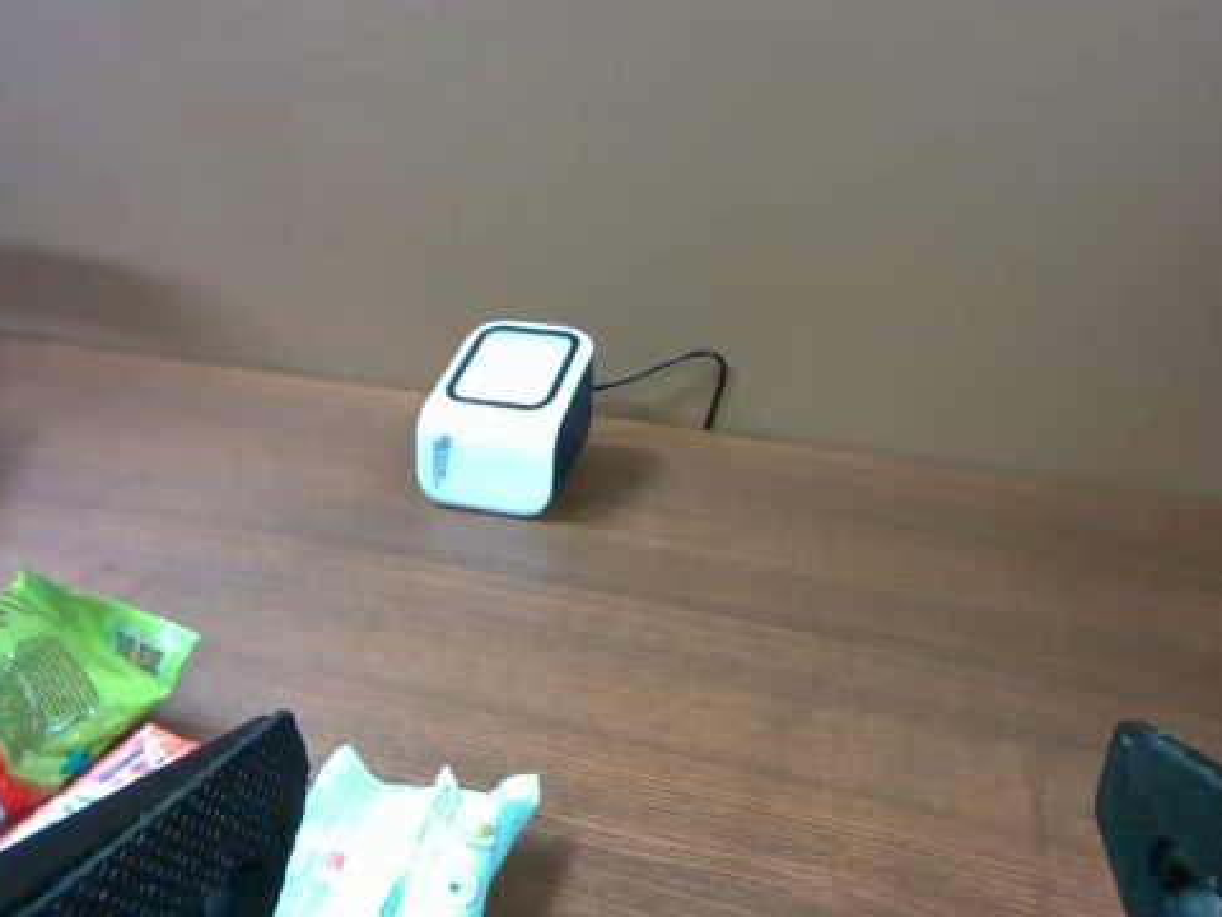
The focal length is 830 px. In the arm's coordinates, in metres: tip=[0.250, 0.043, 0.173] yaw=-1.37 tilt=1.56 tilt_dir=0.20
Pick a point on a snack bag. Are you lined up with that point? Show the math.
Snack bag: at (52, 666)
Spot straight below the gripper: below the picture
Gap right in the picture ≈ -0.241 m
Gap up in the picture ≈ 0.175 m
Picture right, in the arm's axes = (cos(yaw), sin(yaw)) = (cos(-1.37), sin(-1.37)) = (0.199, -0.980)
Picture up, in the arm's axes = (-sin(yaw), cos(yaw)) = (0.980, 0.199)
Move = gap right * picture right + gap up * picture up = -0.241 * (0.199, -0.980) + 0.175 * (0.980, 0.199) = (0.124, 0.271) m
Target = tip + move = (0.250, 0.043) + (0.124, 0.271) = (0.374, 0.314) m
Distance to move = sqrt(0.124^2 + 0.271^2) = 0.298 m
Lined up (within 0.02 m)? 0.298 >= 0.02, so no
